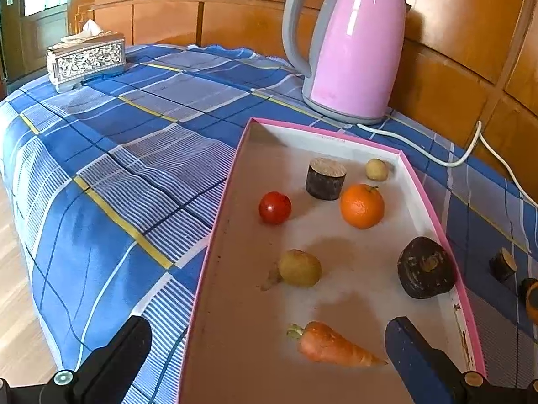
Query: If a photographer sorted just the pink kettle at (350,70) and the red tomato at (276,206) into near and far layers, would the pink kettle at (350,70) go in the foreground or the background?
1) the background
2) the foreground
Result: 1
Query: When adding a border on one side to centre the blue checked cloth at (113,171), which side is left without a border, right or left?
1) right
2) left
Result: 1
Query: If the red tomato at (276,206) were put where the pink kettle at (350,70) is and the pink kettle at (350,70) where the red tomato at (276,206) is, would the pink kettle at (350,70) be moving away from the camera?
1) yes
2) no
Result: 2
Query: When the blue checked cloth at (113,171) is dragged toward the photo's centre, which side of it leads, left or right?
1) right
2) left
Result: 1
